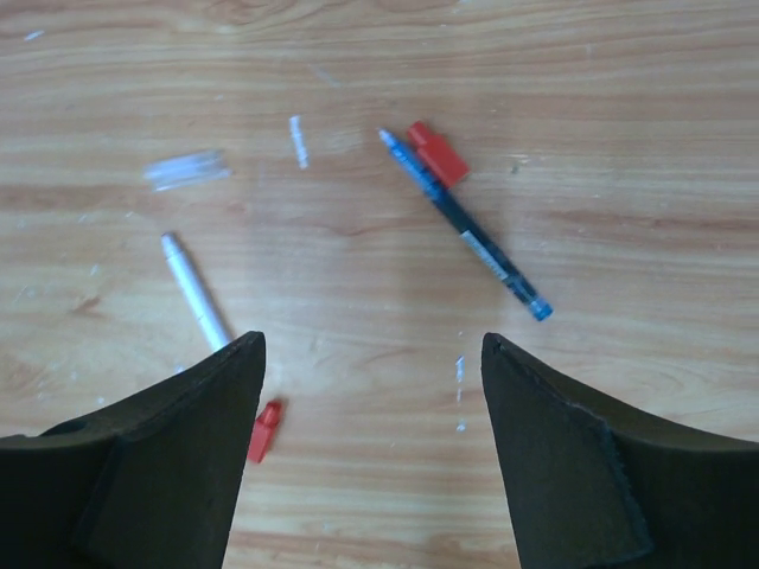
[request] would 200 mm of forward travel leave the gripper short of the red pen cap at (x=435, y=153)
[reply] nope
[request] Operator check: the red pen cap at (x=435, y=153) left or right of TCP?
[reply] right
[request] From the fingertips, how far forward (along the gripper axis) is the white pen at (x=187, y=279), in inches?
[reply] 3.1 in
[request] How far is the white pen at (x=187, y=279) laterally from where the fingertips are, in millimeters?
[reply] 95 mm left
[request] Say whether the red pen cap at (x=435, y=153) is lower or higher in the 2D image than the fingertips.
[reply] higher
